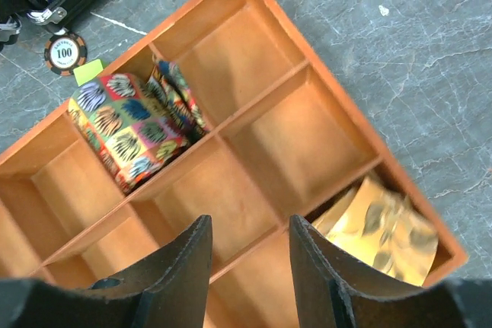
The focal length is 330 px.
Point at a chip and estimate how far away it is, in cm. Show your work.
Pixel: (65, 49)
Edges: (65, 34), (65, 75)
Size in pixels = 75 - 34 = 41 px
True size ≈ 3.6 cm
Distance from the camera = focal length · true size / size in pixels = 330 · 3.6 / 41 = 29.0 cm
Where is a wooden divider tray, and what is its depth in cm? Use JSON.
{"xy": [40, 220], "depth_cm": 27.7}
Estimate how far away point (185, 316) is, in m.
0.09
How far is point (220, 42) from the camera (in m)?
0.28
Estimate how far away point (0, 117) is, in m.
0.30
